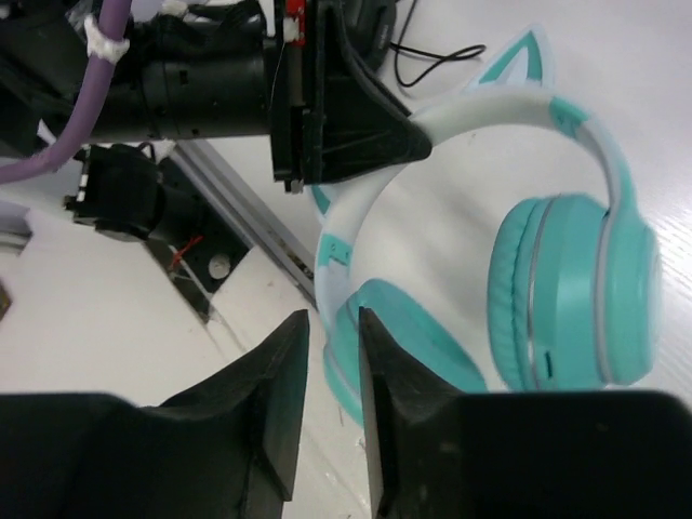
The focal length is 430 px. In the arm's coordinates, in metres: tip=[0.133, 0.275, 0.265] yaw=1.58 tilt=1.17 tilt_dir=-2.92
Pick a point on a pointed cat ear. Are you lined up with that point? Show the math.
Pointed cat ear: at (524, 62)
Spot straight below the gripper: (468, 346)
Error right in the image ≈ 0.071 m
Error up in the image ≈ 0.138 m
Image right, in the arm's axes = (cos(yaw), sin(yaw)) = (cos(1.58), sin(1.58)) = (-0.009, 1.000)
Image up, in the arm's axes = (-sin(yaw), cos(yaw)) = (-1.000, -0.009)
Move = error right · image right + error up · image up = 0.071 · (-0.009, 1.000) + 0.138 · (-1.000, -0.009) = (-0.139, 0.070) m
Target = tip + move = (0.133, 0.275) + (-0.139, 0.070) = (-0.006, 0.345) m
Length of the move = √((-0.139)² + 0.070²) = 0.156 m
Lined up (within 0.02 m)? 0.156 ≥ 0.02, so no
